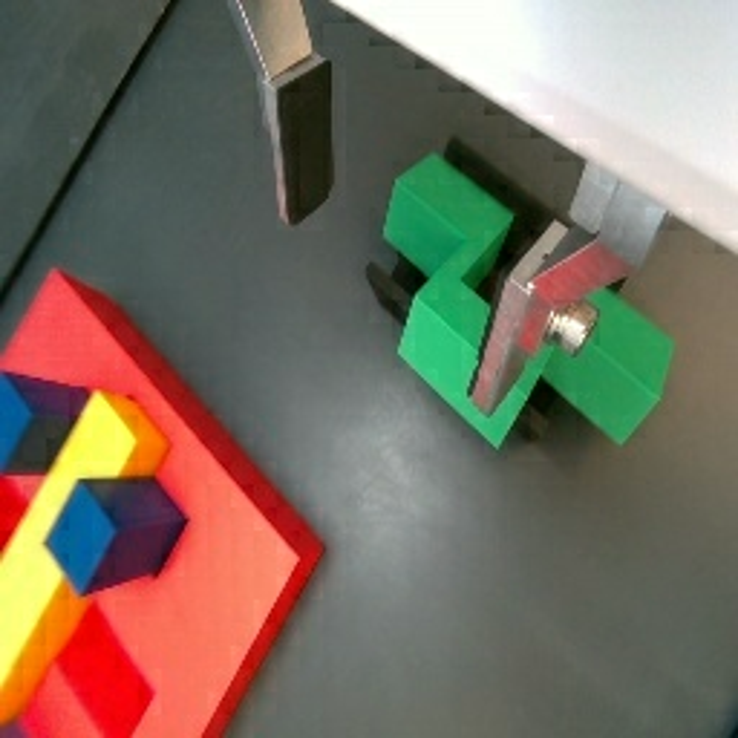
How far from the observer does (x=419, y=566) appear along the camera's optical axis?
285 millimetres

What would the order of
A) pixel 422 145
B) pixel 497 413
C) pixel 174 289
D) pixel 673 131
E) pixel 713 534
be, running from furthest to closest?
1. pixel 174 289
2. pixel 422 145
3. pixel 713 534
4. pixel 497 413
5. pixel 673 131

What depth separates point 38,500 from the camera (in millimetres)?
255

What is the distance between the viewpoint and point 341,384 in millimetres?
311

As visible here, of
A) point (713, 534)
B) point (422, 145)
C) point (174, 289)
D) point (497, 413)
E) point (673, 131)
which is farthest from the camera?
point (174, 289)

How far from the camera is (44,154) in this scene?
0.369 metres

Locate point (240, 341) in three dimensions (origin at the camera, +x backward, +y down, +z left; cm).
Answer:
(-33.2, -1.7, 8.8)

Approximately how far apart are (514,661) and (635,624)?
0.229 ft

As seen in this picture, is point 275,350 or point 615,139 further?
point 275,350

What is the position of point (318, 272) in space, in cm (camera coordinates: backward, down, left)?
(-32.6, -5.4, 3.0)

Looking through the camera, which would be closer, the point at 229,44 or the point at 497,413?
the point at 497,413

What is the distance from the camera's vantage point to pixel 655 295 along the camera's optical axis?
0.276 metres

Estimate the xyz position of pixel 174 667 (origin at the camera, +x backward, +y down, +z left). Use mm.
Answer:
(-255, 126, 106)

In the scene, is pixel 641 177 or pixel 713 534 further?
pixel 713 534

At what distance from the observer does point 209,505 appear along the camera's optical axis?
0.863ft

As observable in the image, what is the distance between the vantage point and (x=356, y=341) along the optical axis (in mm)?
313

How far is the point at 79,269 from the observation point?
37.3 cm

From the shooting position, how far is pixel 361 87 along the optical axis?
338mm

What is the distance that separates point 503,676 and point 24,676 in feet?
0.915

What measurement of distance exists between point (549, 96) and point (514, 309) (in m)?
0.048

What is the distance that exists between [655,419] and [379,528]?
0.575 feet

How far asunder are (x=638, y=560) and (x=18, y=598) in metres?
0.352

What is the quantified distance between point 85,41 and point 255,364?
248mm
